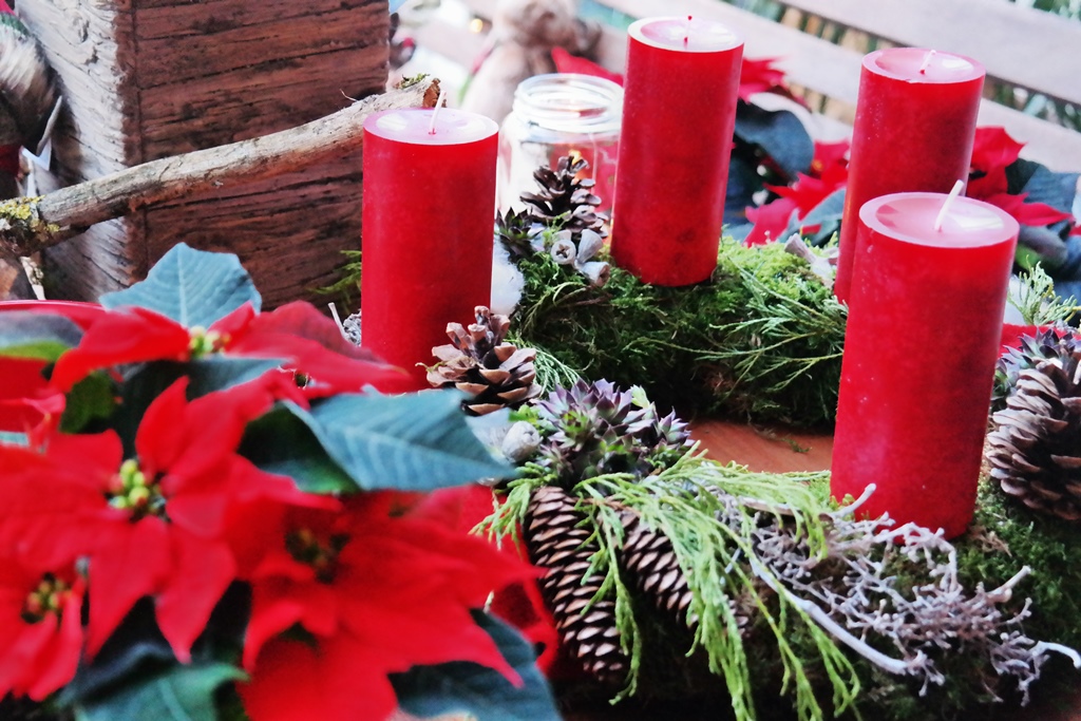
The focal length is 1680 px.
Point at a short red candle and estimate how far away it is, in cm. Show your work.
Location: (921, 358)
Endpoints: (902, 520), (941, 195)
Apparent size = √((941 - 902)² + (520 - 195)²) = 327 px
Actual size ≈ 11.4 cm
Distance = focal length × actual size / apparent size = 1680 × 11.4 / 327 = 58.6 cm
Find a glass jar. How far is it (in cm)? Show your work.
Location: (560, 133)
Endpoints: (497, 186), (622, 88)
Apparent size = √((622 - 497)² + (186 - 88)²) = 159 px
Actual size ≈ 8.7 cm
Distance = focal length × actual size / apparent size = 1680 × 8.7 / 159 = 91.9 cm
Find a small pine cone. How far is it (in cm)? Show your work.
Location: (574, 585)
Endpoints: (539, 490), (611, 684)
Apparent size = √((611 - 539)² + (684 - 490)²) = 207 px
Actual size ≈ 7.1 cm
Distance = focal length × actual size / apparent size = 1680 × 7.1 / 207 = 57.6 cm
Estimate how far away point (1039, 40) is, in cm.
104.7
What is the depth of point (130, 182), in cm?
73.1
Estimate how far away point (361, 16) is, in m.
0.80
